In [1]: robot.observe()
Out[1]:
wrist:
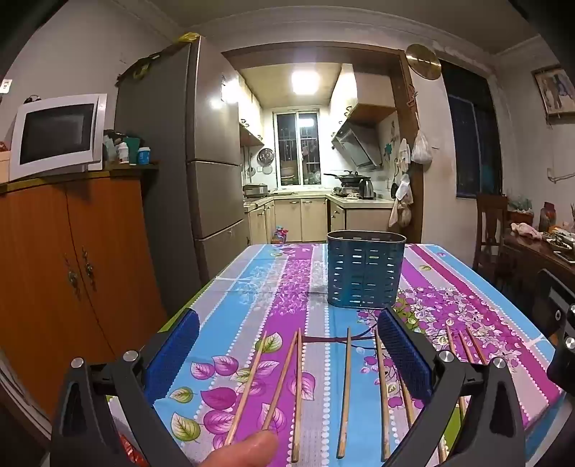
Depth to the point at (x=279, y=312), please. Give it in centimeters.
42.9 cm.
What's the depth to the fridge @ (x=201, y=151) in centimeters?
88.9 cm.
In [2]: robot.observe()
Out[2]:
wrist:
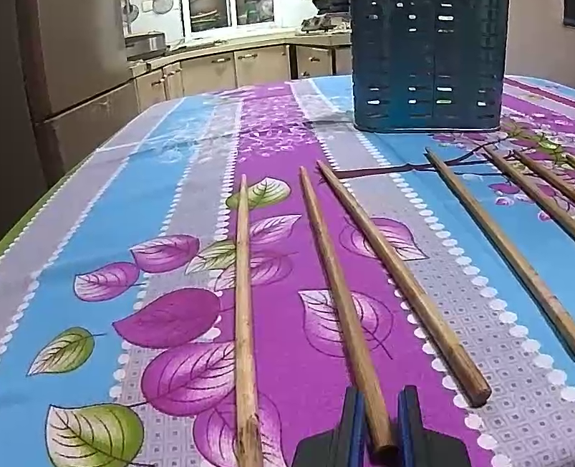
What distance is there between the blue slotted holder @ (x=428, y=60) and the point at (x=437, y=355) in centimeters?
31.0 cm.
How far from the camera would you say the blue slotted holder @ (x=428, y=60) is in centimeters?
36.7 cm.
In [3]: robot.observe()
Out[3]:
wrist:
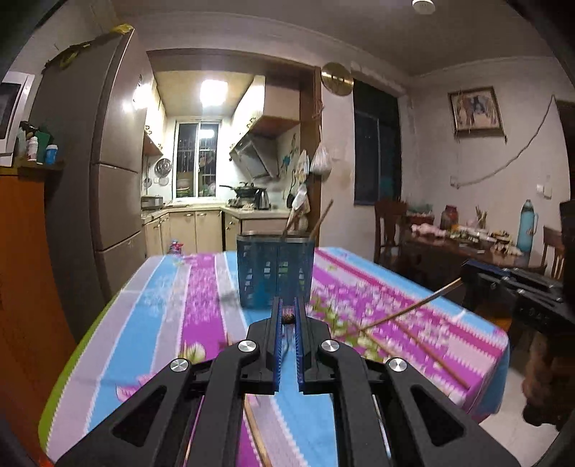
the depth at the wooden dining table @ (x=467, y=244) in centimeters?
94.1 cm.
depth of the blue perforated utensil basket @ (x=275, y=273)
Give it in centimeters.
41.4 cm.
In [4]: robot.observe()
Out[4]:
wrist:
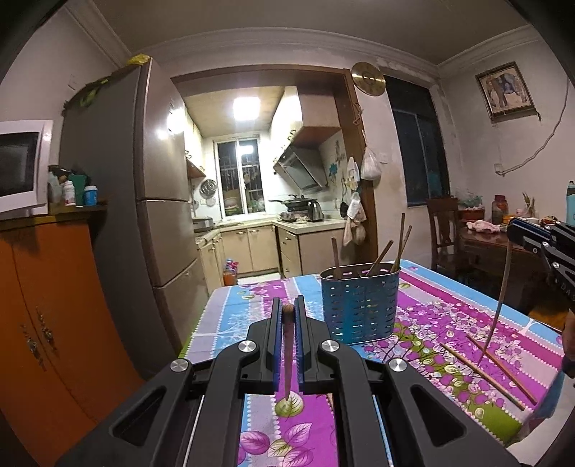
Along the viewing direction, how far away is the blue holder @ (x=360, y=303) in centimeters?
37.1 cm.
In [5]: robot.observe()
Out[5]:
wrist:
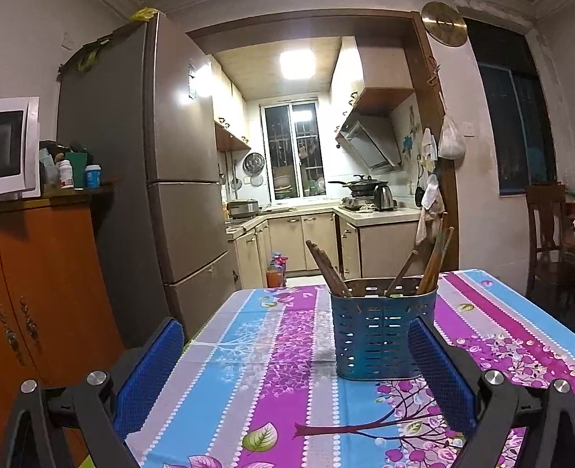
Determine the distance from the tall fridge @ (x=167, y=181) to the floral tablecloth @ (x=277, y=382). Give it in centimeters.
77.5 cm.
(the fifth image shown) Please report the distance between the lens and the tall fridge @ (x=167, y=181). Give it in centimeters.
91.5 cm.
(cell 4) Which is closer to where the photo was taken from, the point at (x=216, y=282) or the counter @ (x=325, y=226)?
The counter @ (x=325, y=226).
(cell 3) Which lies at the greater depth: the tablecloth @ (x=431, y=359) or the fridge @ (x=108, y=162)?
The fridge.
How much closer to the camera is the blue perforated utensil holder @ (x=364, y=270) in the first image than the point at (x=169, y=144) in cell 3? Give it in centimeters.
259.5 cm.
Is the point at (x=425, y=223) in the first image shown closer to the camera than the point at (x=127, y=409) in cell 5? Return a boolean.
False
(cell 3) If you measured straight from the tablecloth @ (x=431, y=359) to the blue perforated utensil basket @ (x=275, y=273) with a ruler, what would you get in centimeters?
32.0 cm.
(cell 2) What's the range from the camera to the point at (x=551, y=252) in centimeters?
19.4 cm.
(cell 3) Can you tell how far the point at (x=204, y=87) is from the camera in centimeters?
210.6 cm.
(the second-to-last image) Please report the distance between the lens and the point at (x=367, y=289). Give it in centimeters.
36.6 cm.
